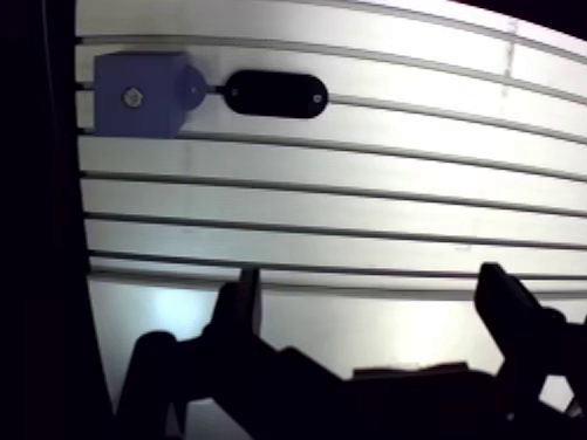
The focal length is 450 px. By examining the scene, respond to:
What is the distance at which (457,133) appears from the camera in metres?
0.471

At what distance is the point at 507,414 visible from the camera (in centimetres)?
7.7

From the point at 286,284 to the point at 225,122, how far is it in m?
0.208

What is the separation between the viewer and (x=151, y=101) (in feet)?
1.220

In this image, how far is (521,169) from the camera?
1.631ft

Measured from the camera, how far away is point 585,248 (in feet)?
1.806

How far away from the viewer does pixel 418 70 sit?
44.0 cm

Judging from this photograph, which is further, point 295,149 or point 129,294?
point 129,294

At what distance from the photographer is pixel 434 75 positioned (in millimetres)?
442

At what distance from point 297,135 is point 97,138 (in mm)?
216

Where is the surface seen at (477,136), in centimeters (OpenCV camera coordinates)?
(20.8, -9.5, 47.3)

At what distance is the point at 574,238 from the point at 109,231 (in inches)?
23.97

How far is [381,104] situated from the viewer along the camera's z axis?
0.461 m

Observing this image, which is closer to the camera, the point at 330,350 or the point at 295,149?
the point at 295,149

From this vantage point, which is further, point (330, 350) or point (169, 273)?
point (330, 350)

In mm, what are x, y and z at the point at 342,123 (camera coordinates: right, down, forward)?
(51, -101, 462)

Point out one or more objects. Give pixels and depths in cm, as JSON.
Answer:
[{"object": "blue block", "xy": [140, 97], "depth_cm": 36.9}, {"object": "black oval plate", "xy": [271, 93], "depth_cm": 43.0}, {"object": "slotted table", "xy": [383, 199], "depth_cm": 50.0}]

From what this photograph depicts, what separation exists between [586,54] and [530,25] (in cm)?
9.2
